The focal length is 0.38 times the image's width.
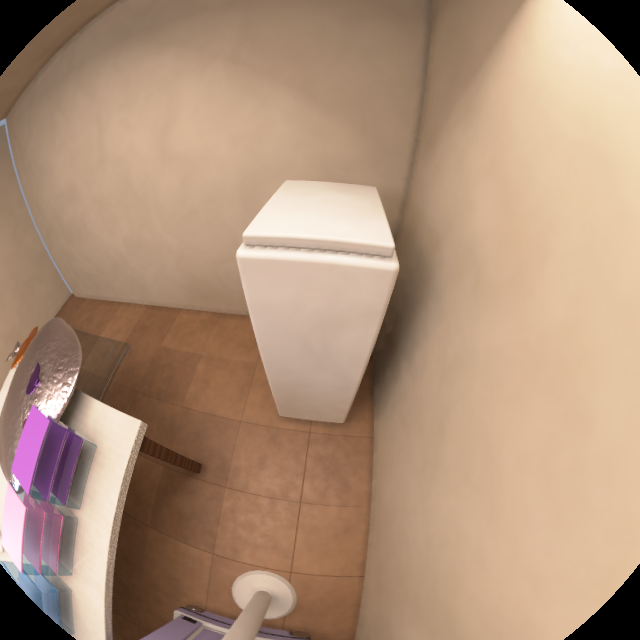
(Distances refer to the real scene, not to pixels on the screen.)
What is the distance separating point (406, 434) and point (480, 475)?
0.508 metres

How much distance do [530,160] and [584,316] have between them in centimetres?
30.3

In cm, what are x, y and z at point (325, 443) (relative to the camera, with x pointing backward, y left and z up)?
(-134.0, -3.3, -74.9)

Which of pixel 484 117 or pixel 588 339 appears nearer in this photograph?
pixel 588 339

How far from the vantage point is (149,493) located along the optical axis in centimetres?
97.8

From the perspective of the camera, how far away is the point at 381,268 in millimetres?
562

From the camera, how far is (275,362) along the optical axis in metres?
0.934

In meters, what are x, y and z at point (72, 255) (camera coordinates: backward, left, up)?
(-1.596, 2.725, 0.710)

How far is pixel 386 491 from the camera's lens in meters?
0.903

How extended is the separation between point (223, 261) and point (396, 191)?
1227 millimetres

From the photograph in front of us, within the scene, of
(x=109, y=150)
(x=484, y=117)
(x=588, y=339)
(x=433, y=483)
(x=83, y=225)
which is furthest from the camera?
(x=83, y=225)

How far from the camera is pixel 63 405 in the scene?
0.527 meters

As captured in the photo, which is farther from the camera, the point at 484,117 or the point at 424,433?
the point at 424,433

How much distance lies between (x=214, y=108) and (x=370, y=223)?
1100 millimetres

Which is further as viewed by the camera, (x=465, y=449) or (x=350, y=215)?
(x=350, y=215)

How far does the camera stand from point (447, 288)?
0.668 m

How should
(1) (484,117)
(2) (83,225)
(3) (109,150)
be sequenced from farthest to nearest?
(2) (83,225), (3) (109,150), (1) (484,117)

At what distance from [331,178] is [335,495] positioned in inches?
68.46

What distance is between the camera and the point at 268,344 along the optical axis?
33.33 inches

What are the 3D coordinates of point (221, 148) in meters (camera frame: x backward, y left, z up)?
(-1.010, 0.535, 0.931)

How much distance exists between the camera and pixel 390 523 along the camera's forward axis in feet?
2.415

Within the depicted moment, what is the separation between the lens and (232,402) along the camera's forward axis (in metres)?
1.487

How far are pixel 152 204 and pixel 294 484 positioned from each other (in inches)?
79.09
